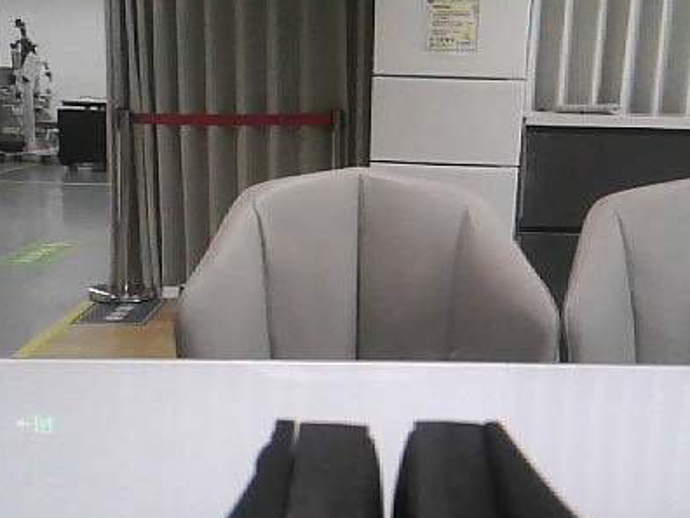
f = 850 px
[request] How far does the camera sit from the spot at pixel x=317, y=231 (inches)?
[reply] Estimated at 46.1 in.
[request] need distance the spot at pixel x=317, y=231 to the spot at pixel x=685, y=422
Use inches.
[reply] Close to 22.7 in.
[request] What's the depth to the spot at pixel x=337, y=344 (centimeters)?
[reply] Depth: 117.1 cm.
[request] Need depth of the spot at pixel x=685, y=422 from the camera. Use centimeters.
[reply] I'd say 74.1 cm.
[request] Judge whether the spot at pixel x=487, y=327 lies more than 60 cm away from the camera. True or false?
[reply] True
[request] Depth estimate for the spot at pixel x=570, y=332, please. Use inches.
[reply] Its depth is about 42.5 in.
